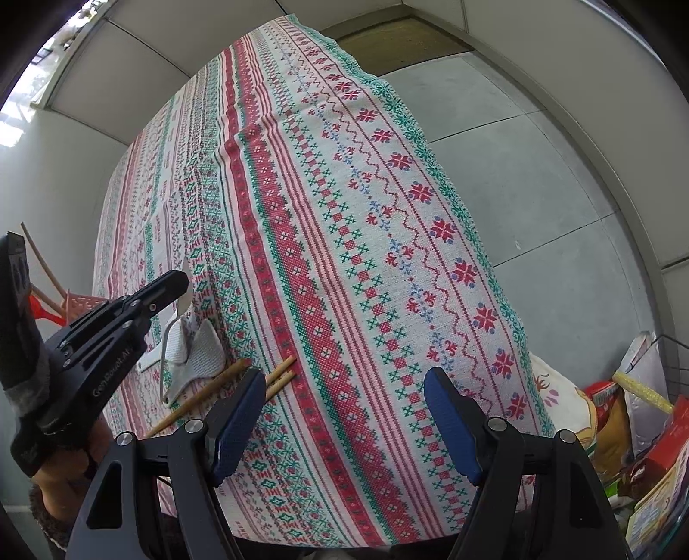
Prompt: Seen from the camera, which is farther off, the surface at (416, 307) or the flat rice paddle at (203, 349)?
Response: flat rice paddle at (203, 349)

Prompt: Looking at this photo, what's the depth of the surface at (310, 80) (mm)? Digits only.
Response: 201

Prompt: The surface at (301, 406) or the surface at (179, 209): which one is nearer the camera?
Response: surface at (301, 406)

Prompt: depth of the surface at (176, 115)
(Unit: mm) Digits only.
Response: 324

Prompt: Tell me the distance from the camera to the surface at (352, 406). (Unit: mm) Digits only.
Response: 161

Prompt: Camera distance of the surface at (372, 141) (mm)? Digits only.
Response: 170

